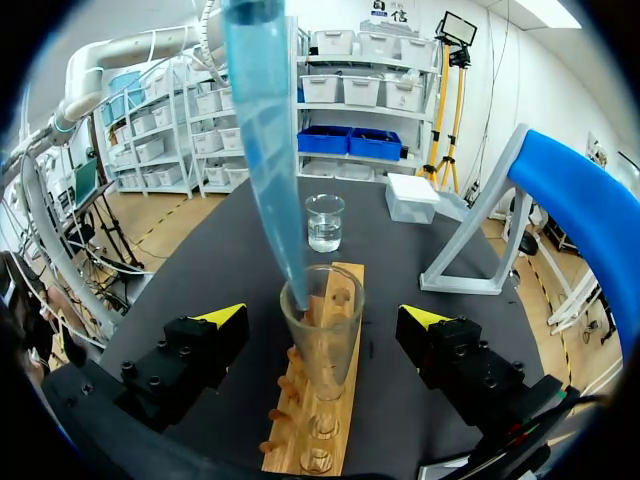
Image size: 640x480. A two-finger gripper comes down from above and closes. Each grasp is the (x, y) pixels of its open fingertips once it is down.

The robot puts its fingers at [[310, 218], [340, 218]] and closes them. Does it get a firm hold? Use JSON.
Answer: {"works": false, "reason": "too_narrow"}

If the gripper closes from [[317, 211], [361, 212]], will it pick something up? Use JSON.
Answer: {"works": false, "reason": "finger_hits_object"}

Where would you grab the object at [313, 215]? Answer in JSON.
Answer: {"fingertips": [[300, 219], [349, 219]]}

